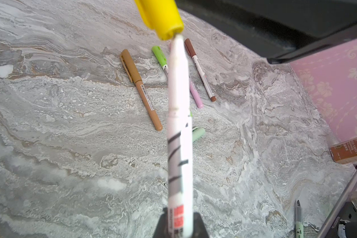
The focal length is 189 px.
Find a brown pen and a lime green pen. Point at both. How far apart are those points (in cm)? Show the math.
Brown pen: pixel (201, 75), depth ≈ 38.2 cm
Lime green pen: pixel (159, 56), depth ≈ 34.3 cm
Difference across the image ≈ 8.4 cm
Depth difference = 38.2 - 34.3 = 3.9 cm
Distance = √(difference across the image² + depth difference²) = √(8.4² + 3.9²) = 9.3 cm
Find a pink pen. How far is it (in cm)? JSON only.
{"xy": [194, 92], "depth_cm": 35.0}
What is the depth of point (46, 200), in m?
0.191
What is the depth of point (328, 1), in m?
0.060
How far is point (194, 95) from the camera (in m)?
0.349
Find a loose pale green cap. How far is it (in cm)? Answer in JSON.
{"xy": [198, 134], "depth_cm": 31.0}
